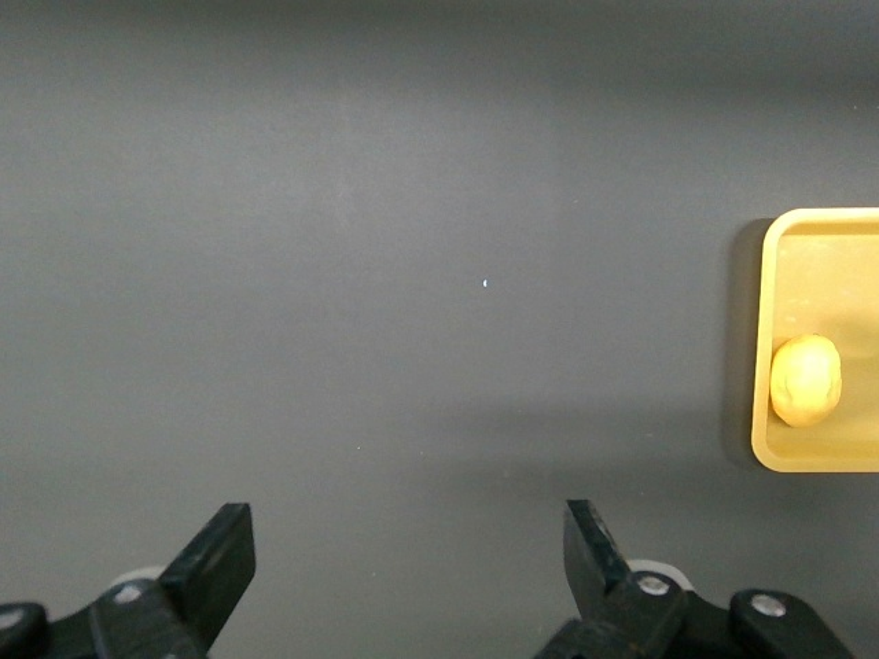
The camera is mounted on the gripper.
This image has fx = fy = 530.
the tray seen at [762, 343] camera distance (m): 0.53
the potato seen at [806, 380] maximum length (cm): 9
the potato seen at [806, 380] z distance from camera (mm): 508
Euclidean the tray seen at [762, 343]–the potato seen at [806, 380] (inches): 2
